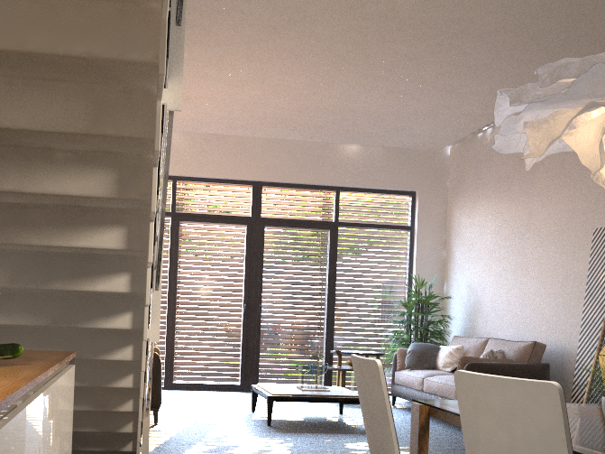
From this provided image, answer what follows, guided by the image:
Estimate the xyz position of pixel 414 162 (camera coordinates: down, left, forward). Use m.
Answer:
(-0.90, -1.56, 11.53)

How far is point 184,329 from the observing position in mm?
10798

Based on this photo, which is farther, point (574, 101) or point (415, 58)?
point (415, 58)

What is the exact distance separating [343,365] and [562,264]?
328cm

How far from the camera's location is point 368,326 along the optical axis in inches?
446

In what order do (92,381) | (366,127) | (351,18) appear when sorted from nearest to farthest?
(92,381) < (351,18) < (366,127)

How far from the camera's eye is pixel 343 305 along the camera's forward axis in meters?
11.3

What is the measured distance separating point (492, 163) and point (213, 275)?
12.9ft

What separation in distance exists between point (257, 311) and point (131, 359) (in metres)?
6.90

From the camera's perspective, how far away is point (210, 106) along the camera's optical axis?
30.5ft

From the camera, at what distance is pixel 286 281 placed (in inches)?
439

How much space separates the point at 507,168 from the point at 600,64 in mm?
7585

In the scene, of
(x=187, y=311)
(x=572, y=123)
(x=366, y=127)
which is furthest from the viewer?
(x=187, y=311)

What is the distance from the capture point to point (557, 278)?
27.7 feet

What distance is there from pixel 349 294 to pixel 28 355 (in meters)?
8.84

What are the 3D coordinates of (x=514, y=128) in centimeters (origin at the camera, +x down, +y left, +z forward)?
(-35, -77, 304)

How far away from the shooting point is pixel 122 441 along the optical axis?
5.14m

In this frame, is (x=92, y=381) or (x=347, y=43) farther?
(x=347, y=43)

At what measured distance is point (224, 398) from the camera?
9825mm

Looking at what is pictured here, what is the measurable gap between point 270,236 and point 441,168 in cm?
261

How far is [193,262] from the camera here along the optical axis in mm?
10926

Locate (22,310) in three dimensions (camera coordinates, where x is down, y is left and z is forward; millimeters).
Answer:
(390, 1330, 3709)

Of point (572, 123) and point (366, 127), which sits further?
point (366, 127)
